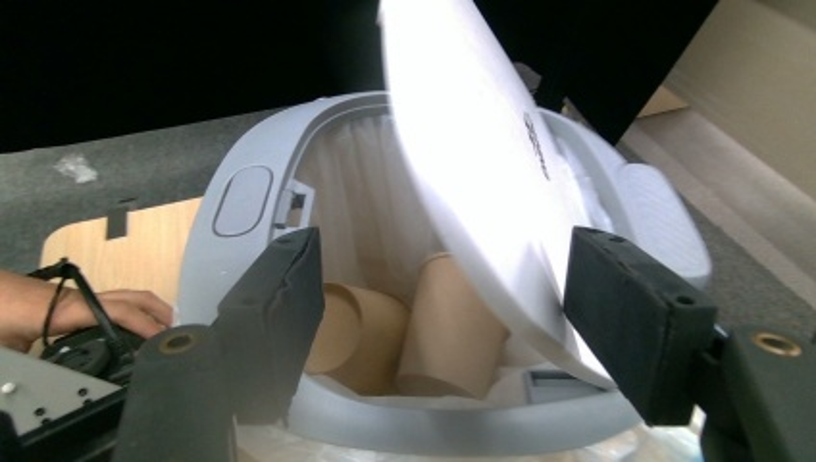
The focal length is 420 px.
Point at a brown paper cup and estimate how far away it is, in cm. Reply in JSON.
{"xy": [457, 333], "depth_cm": 24.5}
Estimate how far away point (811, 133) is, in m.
1.233
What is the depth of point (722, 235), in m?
1.439
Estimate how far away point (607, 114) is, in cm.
129.9
